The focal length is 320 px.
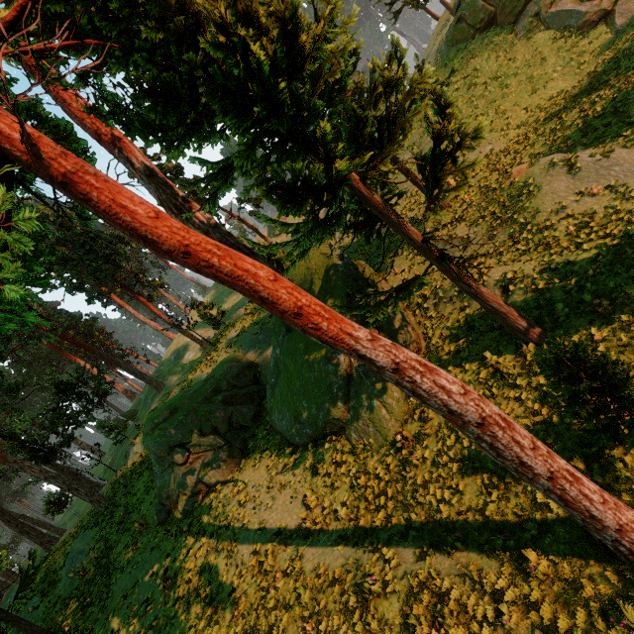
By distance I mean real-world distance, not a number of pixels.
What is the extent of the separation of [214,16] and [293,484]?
15.8m

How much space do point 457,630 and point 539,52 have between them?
3338cm

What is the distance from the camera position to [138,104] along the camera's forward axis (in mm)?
7820

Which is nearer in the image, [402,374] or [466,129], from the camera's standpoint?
[402,374]

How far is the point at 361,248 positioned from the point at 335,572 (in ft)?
69.6

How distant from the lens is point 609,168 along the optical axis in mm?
13664

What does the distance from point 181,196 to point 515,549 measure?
17205 mm

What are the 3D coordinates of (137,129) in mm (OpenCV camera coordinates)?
(-4365, -4557, 7695)

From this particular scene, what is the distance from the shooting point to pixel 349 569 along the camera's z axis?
9586 mm

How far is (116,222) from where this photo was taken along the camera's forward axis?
4.32m

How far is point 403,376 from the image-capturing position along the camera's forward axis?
507 centimetres

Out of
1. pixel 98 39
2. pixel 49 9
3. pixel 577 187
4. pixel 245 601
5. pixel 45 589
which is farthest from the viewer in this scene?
pixel 45 589

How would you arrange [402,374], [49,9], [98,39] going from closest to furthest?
[402,374] → [49,9] → [98,39]

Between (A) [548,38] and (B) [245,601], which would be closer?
(B) [245,601]

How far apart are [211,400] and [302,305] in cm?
1623

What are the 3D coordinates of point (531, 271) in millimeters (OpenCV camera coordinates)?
(8864, -1863, 13102)

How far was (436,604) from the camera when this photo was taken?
7.30 meters

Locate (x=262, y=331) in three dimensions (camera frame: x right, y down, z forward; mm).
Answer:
(-4428, 1157, 25531)

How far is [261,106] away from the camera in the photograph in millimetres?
6852

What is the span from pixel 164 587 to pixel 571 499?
52.8 ft

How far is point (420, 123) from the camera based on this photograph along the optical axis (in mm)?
29484

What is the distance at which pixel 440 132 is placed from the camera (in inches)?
352

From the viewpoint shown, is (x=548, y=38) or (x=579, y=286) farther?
(x=548, y=38)
